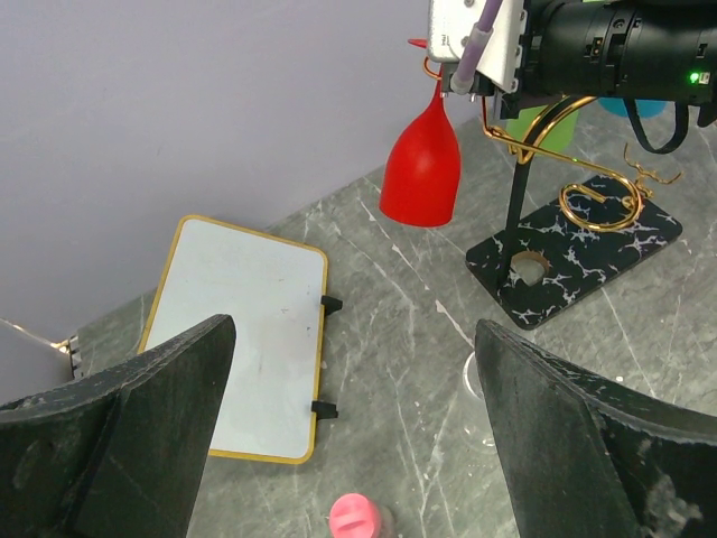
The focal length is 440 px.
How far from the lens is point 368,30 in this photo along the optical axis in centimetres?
58.0

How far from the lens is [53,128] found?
0.486 metres

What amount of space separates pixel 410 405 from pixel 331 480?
0.128m

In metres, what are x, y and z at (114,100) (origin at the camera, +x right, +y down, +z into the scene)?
(-0.277, -0.195, 0.495)

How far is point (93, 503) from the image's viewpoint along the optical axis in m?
0.071

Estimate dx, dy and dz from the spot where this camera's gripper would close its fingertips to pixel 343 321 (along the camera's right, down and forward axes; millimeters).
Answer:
(-21, 51, 470)

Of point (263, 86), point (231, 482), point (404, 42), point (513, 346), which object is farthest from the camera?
point (404, 42)

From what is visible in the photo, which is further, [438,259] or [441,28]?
[438,259]

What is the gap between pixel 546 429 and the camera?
94mm

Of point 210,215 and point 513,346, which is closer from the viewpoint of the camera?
point 513,346

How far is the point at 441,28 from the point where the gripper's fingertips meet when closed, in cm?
18.6

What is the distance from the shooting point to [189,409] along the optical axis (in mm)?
110

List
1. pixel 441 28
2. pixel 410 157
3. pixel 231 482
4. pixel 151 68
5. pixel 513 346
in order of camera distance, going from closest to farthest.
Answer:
pixel 513 346
pixel 441 28
pixel 410 157
pixel 151 68
pixel 231 482

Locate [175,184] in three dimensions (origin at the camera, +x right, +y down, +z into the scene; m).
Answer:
(-0.253, -0.121, 0.606)

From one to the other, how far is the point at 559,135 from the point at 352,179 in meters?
0.342

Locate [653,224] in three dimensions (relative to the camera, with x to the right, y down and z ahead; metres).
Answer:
(0.402, -0.064, 0.588)

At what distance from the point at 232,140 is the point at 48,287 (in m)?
0.341

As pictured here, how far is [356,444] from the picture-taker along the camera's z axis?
52.6 centimetres

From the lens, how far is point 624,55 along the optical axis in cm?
25.5

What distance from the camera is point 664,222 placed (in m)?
0.587

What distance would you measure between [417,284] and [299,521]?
0.334 meters

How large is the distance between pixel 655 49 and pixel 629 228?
15.83 inches

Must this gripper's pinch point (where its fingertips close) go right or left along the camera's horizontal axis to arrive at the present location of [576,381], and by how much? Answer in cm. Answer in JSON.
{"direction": "right", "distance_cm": 4.5}

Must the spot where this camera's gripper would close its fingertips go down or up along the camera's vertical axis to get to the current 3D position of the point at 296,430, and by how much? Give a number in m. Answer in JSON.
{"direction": "down", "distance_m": 0.166}

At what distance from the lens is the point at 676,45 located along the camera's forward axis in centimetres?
23.9

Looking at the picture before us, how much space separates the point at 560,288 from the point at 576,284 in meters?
0.021

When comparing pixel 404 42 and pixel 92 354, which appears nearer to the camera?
pixel 404 42
